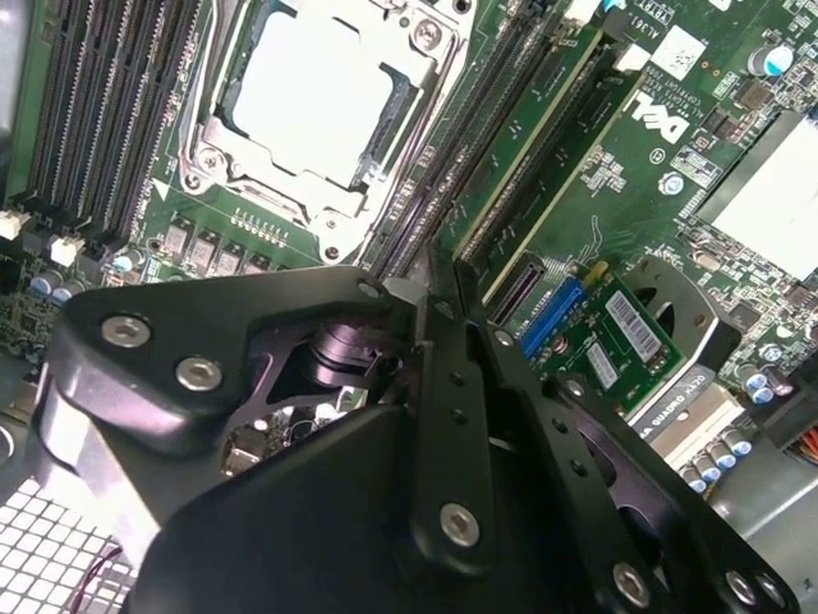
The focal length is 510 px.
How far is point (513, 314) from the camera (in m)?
0.201
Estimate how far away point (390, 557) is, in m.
0.063
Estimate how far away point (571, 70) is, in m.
0.143
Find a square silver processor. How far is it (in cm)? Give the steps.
Pixel: (341, 86)
Edges: (231, 46), (421, 143)
Size in the image = √((421 - 231)² + (143 - 46)²) = 213 px
True size ≈ 6.7 cm
Distance from the camera = focal length · true size / size in the image = 510 · 6.7 / 213 = 16.0 cm
